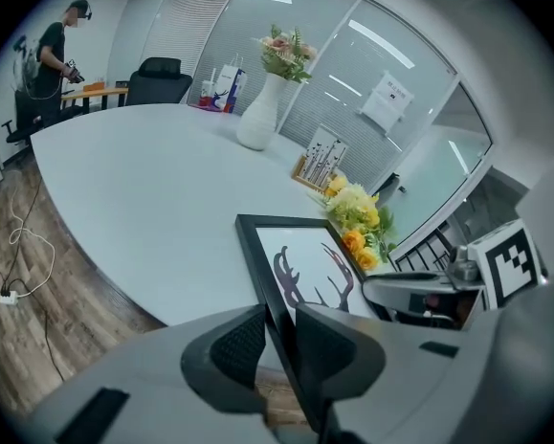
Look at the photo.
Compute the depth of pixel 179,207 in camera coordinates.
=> Looks like 14.1cm.
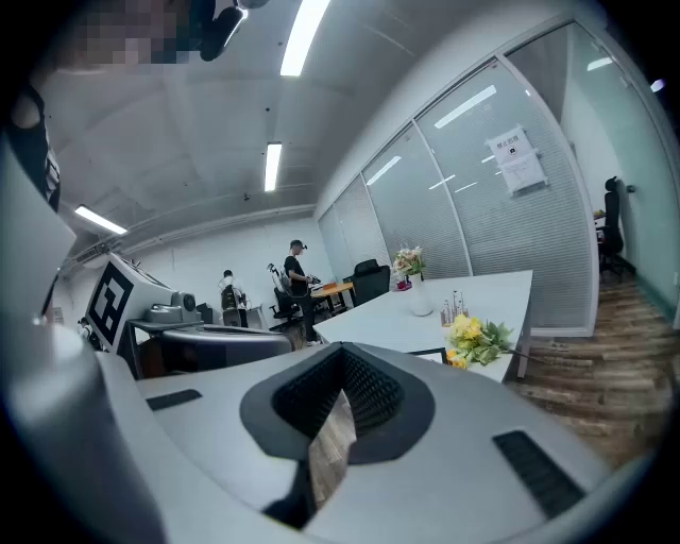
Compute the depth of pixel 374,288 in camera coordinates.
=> Looks like 193.2cm.
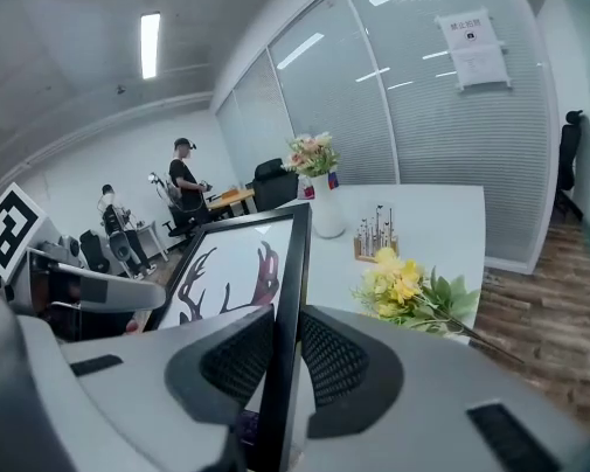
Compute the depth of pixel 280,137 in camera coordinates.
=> Looks like 212.2cm.
